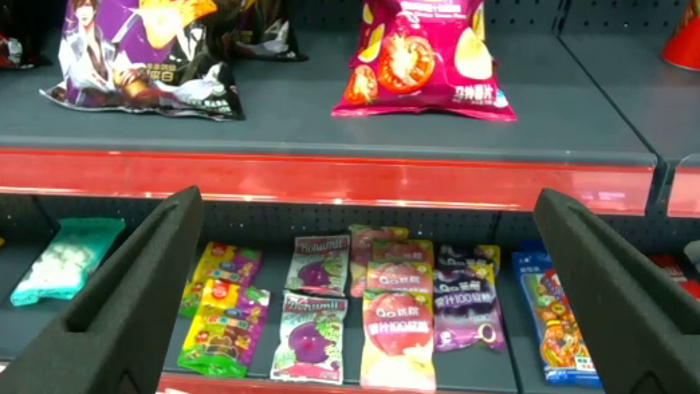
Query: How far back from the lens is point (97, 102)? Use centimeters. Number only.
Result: 42.4
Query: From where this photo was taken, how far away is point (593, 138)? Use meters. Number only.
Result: 0.400
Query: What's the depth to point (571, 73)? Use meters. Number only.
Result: 0.507
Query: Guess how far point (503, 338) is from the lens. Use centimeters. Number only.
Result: 69.9
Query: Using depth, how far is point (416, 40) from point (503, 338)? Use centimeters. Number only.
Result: 51.1
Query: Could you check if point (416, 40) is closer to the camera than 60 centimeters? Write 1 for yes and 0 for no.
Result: 1
